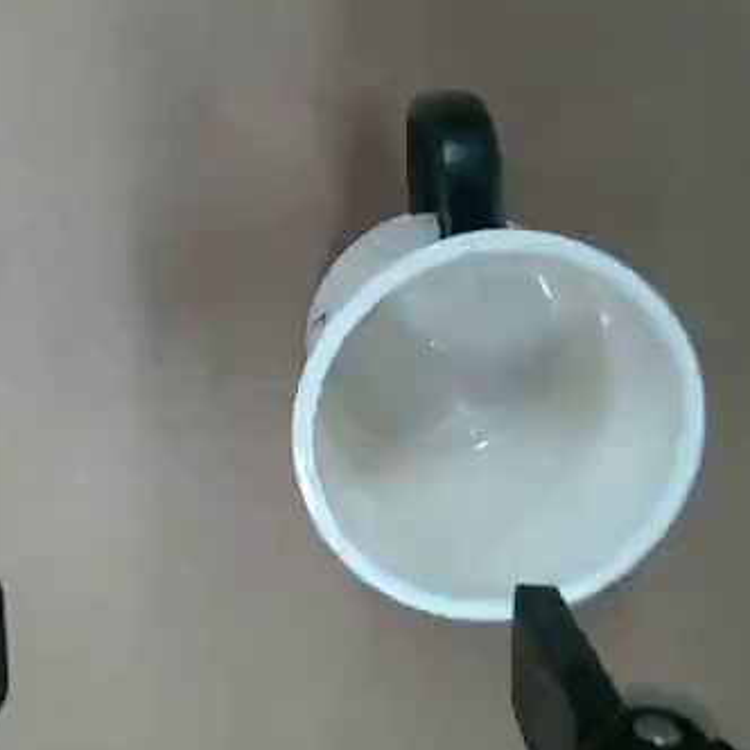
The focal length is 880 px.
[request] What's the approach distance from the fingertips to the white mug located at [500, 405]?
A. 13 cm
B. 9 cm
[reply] A.
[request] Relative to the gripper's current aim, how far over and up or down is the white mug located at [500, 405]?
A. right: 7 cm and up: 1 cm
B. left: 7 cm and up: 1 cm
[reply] A.
